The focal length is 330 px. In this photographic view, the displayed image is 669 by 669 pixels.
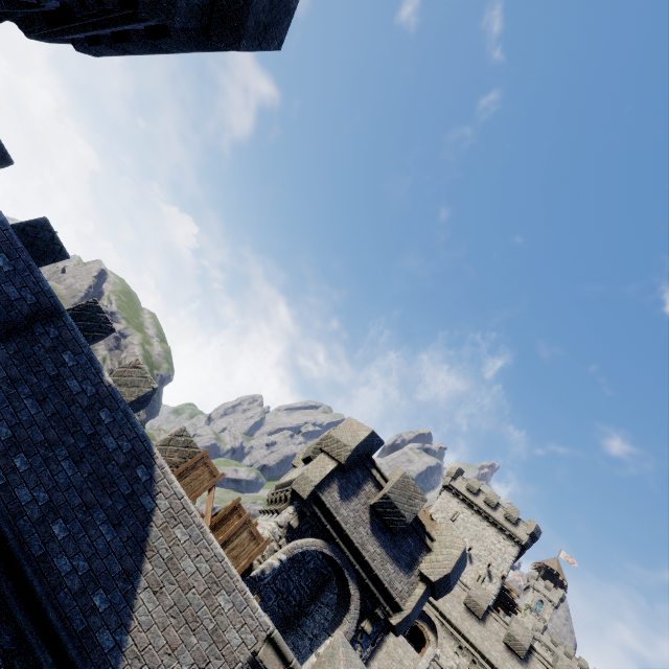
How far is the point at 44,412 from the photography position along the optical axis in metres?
6.87

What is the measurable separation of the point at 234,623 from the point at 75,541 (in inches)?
131

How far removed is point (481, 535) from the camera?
1570 inches

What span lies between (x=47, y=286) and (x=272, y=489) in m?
12.8

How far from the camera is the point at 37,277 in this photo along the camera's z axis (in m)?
7.39

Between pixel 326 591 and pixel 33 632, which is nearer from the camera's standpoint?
pixel 33 632

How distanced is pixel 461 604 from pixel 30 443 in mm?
30132

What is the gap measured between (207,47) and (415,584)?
17450mm

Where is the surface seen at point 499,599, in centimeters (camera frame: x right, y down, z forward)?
(1863, 2998, 3784)

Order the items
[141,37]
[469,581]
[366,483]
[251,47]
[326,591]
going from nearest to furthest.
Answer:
[251,47]
[141,37]
[366,483]
[326,591]
[469,581]

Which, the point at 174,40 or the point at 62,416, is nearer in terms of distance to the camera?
the point at 62,416

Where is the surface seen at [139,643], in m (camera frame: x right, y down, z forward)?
(-3.42, 5.41, 5.86)

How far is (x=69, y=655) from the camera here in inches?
216

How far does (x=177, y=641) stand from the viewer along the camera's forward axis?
6.03 meters

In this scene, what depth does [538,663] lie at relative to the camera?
74.1 ft

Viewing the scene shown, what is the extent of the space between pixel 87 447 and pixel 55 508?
3.66 feet

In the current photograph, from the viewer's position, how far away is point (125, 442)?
280 inches

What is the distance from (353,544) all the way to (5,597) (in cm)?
903

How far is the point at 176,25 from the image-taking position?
6.49m

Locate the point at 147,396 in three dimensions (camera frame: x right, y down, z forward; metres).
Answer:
(-6.63, 2.21, 11.88)

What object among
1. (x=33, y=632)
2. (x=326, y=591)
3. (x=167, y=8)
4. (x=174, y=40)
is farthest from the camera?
(x=326, y=591)

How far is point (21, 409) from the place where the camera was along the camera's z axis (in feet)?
22.2

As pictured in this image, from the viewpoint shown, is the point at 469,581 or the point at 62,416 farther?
the point at 469,581
